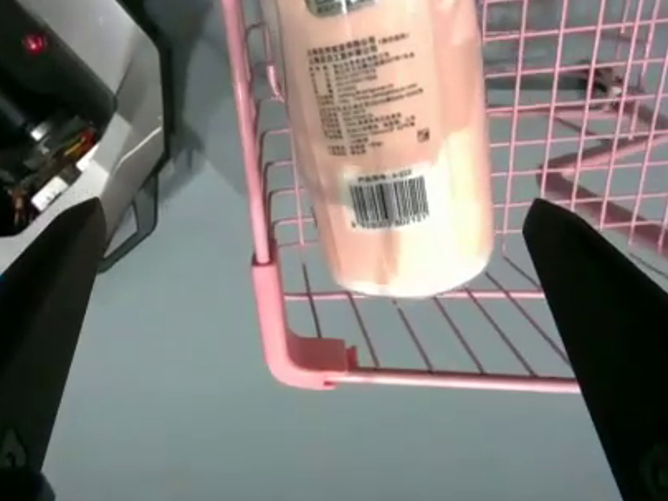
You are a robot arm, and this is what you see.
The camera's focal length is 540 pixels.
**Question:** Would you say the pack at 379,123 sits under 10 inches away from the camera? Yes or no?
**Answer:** yes

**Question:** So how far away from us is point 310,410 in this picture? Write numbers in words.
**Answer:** forty-six inches

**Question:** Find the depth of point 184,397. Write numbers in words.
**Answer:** forty-five inches

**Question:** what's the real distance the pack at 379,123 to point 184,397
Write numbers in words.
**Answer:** forty-two inches

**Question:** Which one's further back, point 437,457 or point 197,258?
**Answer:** point 437,457

